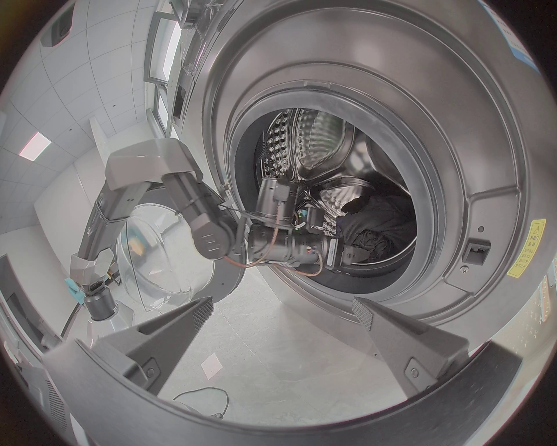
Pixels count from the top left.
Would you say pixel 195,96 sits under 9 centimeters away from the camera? Nope.
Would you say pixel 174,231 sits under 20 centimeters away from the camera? Nope.
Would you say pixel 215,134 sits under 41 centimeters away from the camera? Yep.
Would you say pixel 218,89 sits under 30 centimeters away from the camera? Yep.
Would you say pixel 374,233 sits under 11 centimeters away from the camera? Nope.
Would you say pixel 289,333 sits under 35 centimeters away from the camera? Nope.
